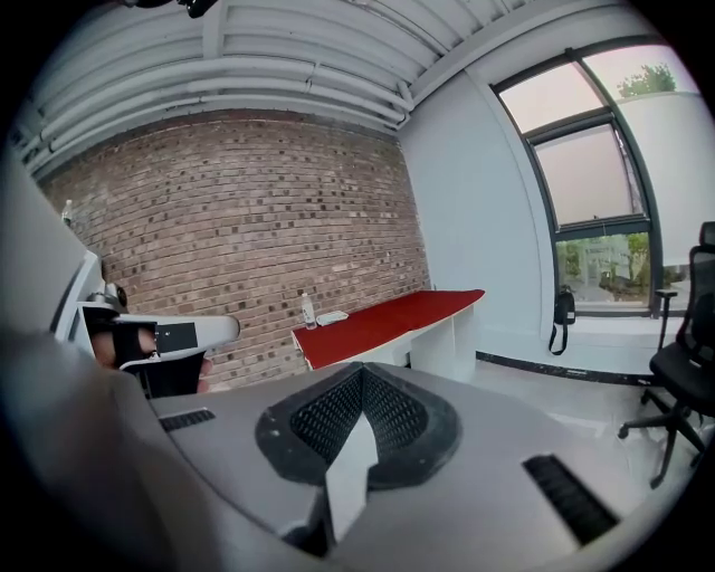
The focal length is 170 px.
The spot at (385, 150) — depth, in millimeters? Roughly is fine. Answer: 1552 mm
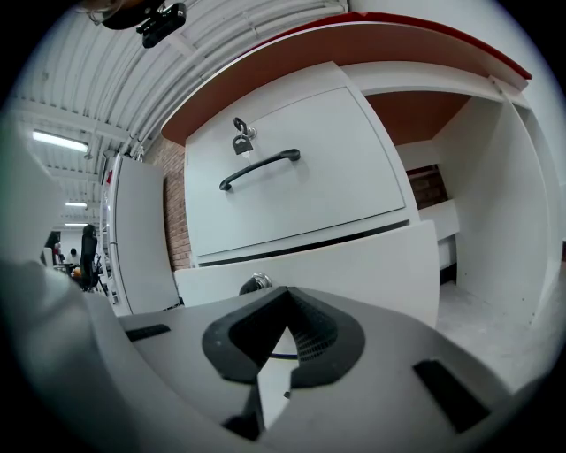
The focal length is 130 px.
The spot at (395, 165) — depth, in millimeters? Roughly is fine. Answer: 113 mm
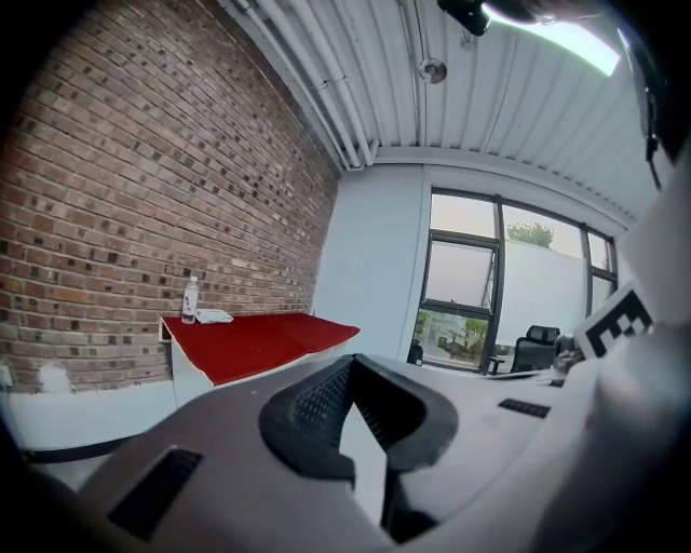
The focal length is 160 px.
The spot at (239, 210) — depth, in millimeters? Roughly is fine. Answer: 866 mm
